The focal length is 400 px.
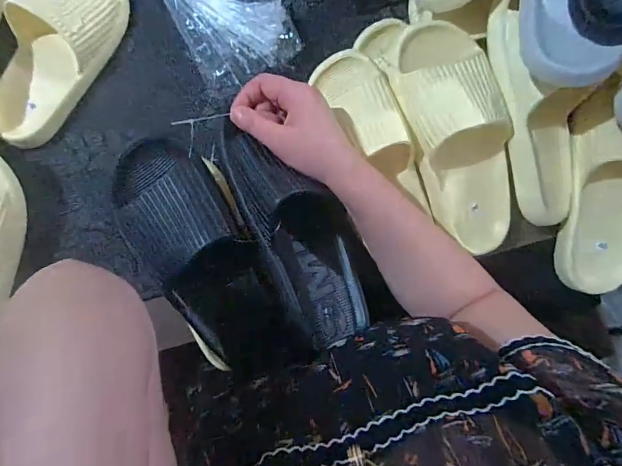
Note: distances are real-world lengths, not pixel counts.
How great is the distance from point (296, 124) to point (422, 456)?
270 mm

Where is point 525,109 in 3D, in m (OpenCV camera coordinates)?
(0.221, -0.128, 0.422)

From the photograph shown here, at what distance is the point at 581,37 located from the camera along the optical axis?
1.189ft

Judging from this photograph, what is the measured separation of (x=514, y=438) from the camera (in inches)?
8.67

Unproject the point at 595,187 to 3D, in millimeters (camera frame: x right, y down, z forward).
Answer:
(336, -54, 487)

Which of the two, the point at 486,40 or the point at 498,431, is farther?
the point at 486,40

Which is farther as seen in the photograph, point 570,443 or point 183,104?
point 183,104

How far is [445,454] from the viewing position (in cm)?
22.5

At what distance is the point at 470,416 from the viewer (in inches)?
9.45

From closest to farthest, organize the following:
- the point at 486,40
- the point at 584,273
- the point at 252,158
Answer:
1. the point at 252,158
2. the point at 486,40
3. the point at 584,273

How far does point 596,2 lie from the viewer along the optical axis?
34.9 cm

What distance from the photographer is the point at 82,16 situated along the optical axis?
0.459 metres

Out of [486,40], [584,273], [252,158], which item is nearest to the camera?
[252,158]

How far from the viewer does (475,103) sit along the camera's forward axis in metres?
0.393

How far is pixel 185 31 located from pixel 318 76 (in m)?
0.186

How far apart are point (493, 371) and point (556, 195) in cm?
30.2

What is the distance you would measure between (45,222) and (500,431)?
19.80 inches

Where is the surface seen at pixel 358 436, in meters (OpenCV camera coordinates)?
(0.031, 0.132, 0.259)

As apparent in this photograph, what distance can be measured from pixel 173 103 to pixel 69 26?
138 mm

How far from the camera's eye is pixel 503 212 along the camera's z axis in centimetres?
45.7

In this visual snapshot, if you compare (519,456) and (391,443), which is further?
(391,443)

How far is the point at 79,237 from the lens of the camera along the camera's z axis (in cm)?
47.4

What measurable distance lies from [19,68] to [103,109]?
0.106 meters
